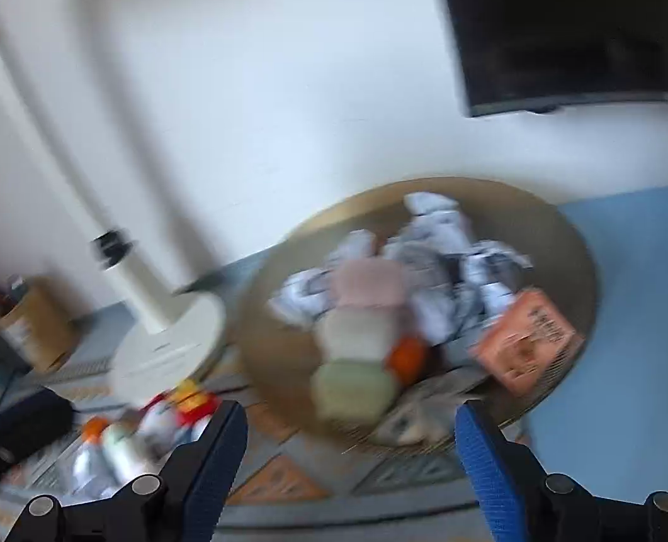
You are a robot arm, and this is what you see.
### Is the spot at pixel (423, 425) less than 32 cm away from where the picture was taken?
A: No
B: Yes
B

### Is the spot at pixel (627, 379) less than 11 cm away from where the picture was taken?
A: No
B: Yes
A

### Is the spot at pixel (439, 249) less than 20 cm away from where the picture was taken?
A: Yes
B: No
B

